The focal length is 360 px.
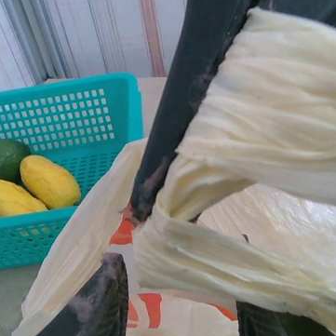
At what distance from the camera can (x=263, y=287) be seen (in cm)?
7.6

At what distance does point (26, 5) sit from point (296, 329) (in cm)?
80.0

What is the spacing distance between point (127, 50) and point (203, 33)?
73.4cm

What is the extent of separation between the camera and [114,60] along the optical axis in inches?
30.52

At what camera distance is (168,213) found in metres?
0.074

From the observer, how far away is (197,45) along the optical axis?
6.0cm

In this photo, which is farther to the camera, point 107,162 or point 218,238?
point 107,162

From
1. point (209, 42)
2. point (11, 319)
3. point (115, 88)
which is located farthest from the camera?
point (115, 88)

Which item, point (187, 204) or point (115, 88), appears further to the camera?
point (115, 88)

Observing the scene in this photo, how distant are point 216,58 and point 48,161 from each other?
0.445 m

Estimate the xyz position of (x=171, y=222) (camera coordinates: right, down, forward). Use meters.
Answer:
(0.001, 0.011, 0.074)

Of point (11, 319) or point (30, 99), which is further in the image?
point (30, 99)

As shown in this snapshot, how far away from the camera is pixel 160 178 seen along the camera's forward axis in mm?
73

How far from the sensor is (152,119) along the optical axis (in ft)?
1.968

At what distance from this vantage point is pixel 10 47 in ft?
2.348

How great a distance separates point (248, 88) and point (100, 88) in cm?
47.2

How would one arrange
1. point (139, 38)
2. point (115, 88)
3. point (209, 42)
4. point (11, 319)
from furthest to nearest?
point (139, 38) → point (115, 88) → point (11, 319) → point (209, 42)

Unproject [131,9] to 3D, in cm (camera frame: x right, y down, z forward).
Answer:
(-7.1, -31.1, 68.9)

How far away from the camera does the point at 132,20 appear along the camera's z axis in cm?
70.6

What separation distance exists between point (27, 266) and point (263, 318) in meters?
0.385

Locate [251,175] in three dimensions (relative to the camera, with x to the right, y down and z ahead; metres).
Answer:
(0.014, 0.001, 0.062)

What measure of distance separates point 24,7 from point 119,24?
0.640 feet

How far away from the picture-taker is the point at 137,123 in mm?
409
